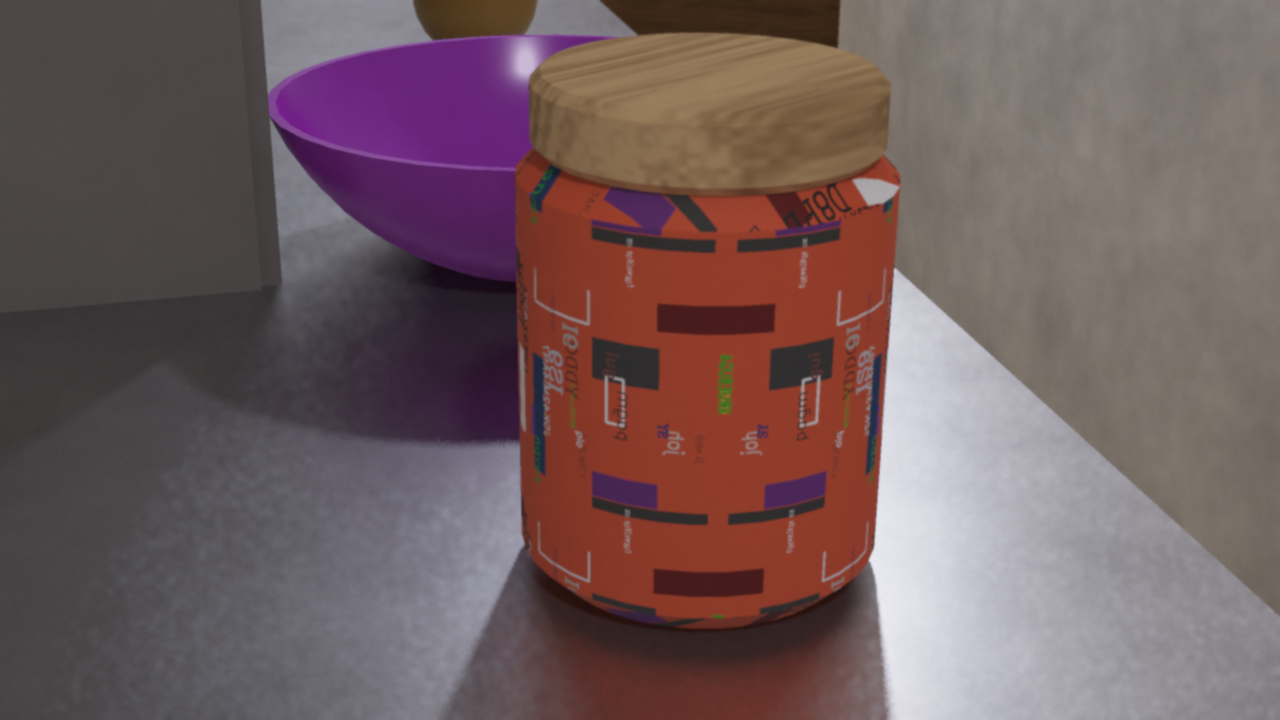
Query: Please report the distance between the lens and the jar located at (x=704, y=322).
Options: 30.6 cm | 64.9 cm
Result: 30.6 cm
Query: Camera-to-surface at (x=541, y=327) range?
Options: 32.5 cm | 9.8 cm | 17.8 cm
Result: 32.5 cm
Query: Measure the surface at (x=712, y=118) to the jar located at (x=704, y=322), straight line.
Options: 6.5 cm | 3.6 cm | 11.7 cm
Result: 3.6 cm
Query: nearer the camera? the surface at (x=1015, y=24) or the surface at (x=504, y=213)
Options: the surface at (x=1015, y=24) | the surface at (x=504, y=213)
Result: the surface at (x=504, y=213)
